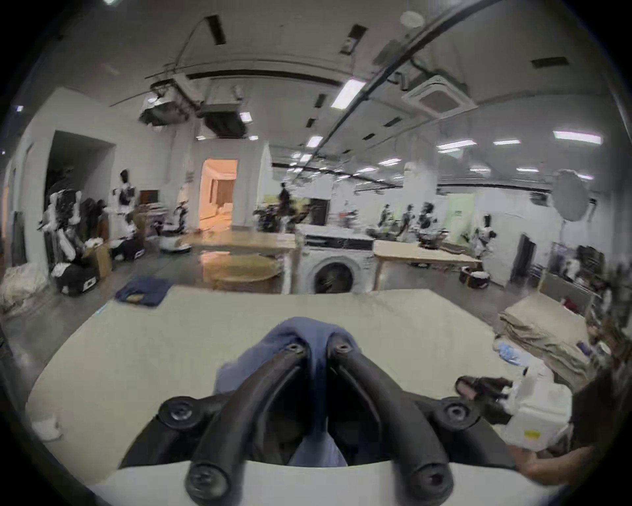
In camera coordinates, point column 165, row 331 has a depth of 19.8 inches.
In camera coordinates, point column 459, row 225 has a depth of 161.4 inches.
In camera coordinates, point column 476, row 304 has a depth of 91.4 inches.
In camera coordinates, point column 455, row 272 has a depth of 161.8 inches.
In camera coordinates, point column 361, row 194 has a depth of 314.4 inches.
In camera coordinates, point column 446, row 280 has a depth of 135.5 inches.
